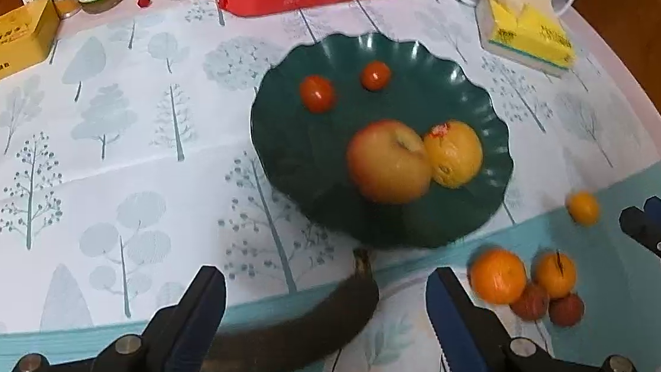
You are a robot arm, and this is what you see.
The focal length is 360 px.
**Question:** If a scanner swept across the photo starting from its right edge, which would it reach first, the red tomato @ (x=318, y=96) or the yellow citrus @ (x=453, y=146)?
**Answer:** The yellow citrus

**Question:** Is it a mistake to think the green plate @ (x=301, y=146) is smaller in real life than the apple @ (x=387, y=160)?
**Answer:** Yes

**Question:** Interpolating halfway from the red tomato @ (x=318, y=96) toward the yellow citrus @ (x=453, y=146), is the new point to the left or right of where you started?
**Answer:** Right

